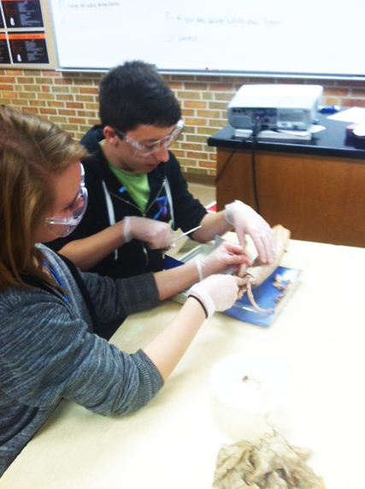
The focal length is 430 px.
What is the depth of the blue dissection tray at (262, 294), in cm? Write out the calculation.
Edges: (163, 260), (292, 295)
Real size: about 33.3 cm
Size in pixels = sqrt((292 - 163)^2 + (295 - 260)^2) = 134 px
Distance = focal length * real size / size in pixels = 430 * 33.3 / 134 = 106.9 cm
